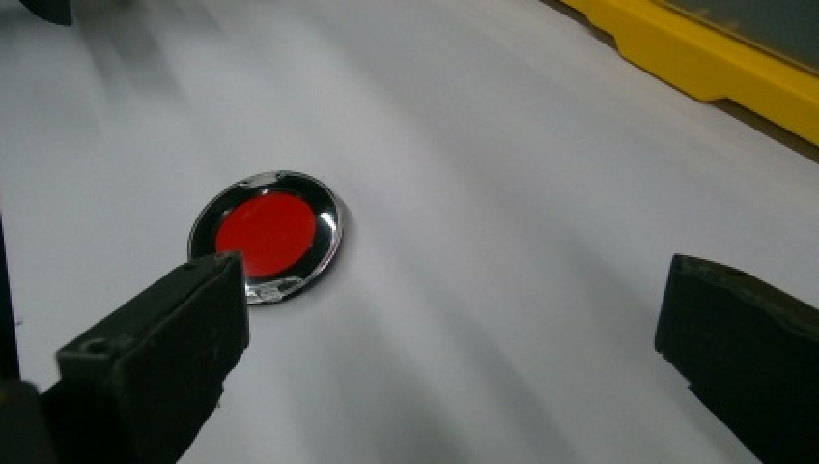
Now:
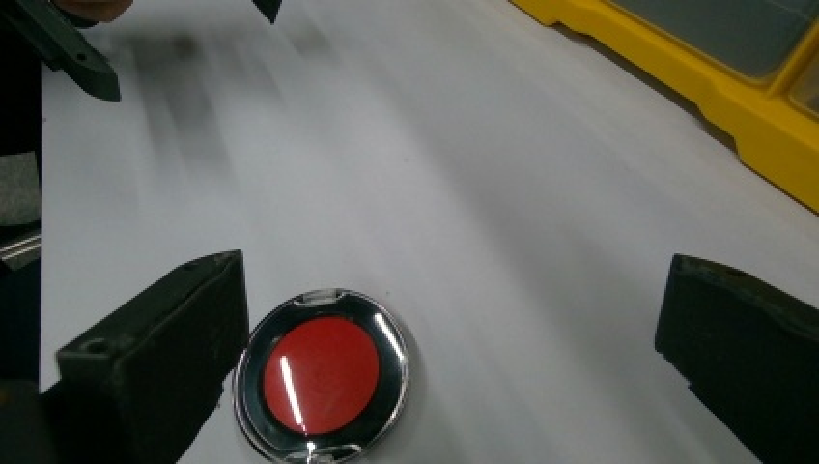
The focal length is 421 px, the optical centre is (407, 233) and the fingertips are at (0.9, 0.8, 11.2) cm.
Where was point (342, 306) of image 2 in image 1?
[286, 184]
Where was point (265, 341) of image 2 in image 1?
[218, 212]
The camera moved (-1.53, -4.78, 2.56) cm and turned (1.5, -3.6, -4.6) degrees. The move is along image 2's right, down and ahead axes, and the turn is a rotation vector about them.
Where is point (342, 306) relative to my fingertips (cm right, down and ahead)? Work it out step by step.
Same point in image 1: (286, 184)
Lens distortion: small
With the camera's turn undone = (286, 184) rotated by (-1.5, 3.6, 4.6) degrees = (318, 187)
Disparity in y = 187 - 306 = -119 px
Pixels from centre = 187 - 233 = -46 px
Depth = (focal length * move down - pixels from centre * move ahead) / disparity = (421 * (-4.78) - (-46) * 2.56) / (-119) = (-2012.38 - (-117.76)) / (-119) = -1894.62 / (-119) = 15.9 cm
Right of the camera = (x - centre x) * depth / focal length = (342 - 407) * 15.9 / 421 = -2.5 cm
Down from the camera = (y - centre y) * depth / focal length = (306 - 233) * 15.9 / 421 = 2.8 cm
From the fingertips = (right, down, depth) - fingertips = (-2.5, 2.8, 15.9) - (0.9, 0.8, 11.2) = (-3.4, 2.0, 4.7) cm
Is that point where the fingertips would close? no
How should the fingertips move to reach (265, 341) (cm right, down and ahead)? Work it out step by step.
Same point in image 1: (218, 212)
Lens distortion: small
With the camera's turn undone = (218, 212) rotated by (-1.5, 3.6, 4.6) degrees = (251, 210)
Disparity in y = 210 - 341 = -131 px
Pixels from centre = 210 - 233 = -23 px
Depth = (focal length * move down - pixels from centre * move ahead) / disparity = (421 * (-4.78) - (-23) * 2.56) / (-131) = (-2012.38 - (-58.88)) / (-131) = -1953.5 / (-131) = 14.9 cm
Right of the camera = (x - centre x) * depth / focal length = (265 - 407) * 14.9 / 421 = -5.0 cm
Down from the camera = (y - centre y) * depth / focal length = (341 - 233) * 14.9 / 421 = 3.8 cm
From the fingertips = (right, down, depth) - fingertips = (-5.0, 3.8, 14.9) - (0.9, 0.8, 11.2) = (-5.9, 3.0, 3.7) cm
Is that point where the fingertips would close? no
